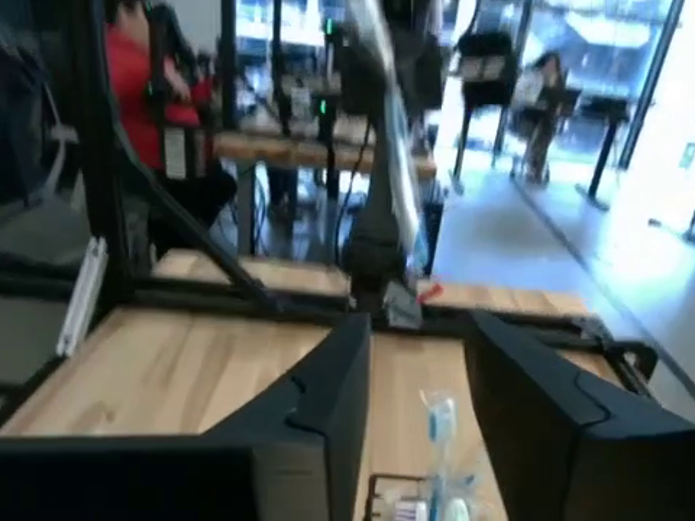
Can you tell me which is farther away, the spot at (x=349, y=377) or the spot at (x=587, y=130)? The spot at (x=587, y=130)
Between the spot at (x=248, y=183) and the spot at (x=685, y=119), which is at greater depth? The spot at (x=685, y=119)
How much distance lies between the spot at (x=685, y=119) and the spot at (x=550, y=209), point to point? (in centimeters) ~187 cm
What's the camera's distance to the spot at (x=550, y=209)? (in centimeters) ~352 cm
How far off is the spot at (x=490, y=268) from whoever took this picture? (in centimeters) ~265 cm
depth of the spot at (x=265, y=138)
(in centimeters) ~168 cm
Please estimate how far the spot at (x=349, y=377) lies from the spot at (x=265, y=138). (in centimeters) ~170 cm
